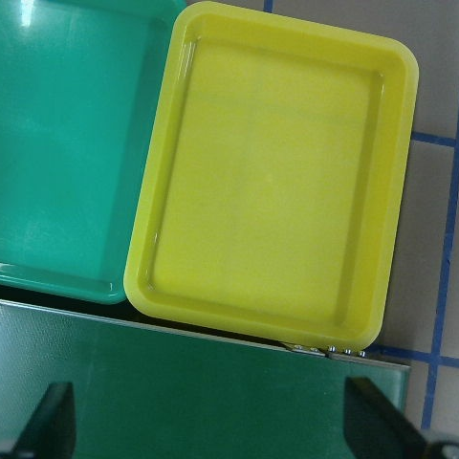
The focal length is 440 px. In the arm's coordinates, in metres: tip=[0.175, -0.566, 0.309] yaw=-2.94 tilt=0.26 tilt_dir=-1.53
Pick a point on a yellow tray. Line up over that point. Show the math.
Yellow tray: at (277, 191)
Going straight down, the gripper lands at: (177, 332)
Offset right in the image ≈ 0.113 m
Offset up in the image ≈ 0.140 m
Image right, in the arm's axes = (cos(yaw), sin(yaw)) = (cos(-2.94), sin(-2.94)) = (-0.980, -0.200)
Image up, in the arm's axes = (-sin(yaw), cos(yaw)) = (0.200, -0.980)
Move = offset right × image right + offset up × image up = 0.113 × (-0.980, -0.200) + 0.140 × (0.200, -0.980) = (-0.083, -0.160) m
New position = tip + move = (0.175, -0.566) + (-0.083, -0.160) = (0.092, -0.726) m
Distance to move = √((-0.083)² + (-0.160)²) = 0.180 m
Lined up before moving (within 0.02 m)? 0.180 ≥ 0.02, so no
